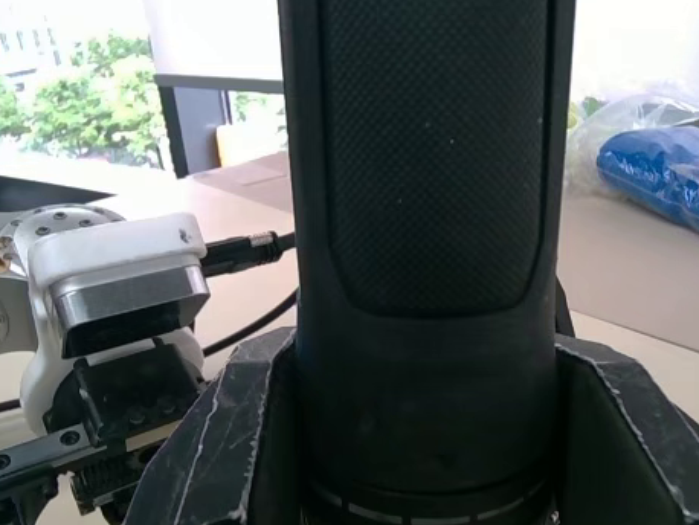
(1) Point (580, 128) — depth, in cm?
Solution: 61.1
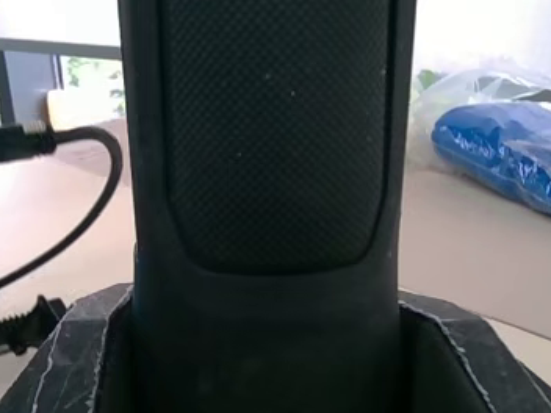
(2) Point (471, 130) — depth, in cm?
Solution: 56.6
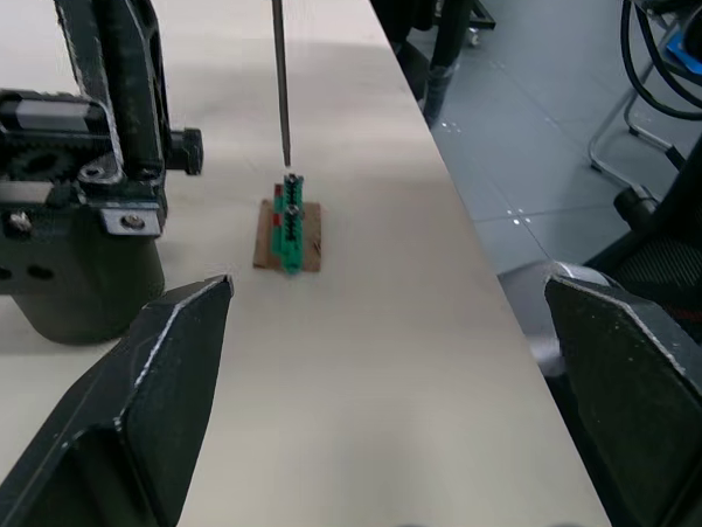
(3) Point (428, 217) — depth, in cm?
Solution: 22.4
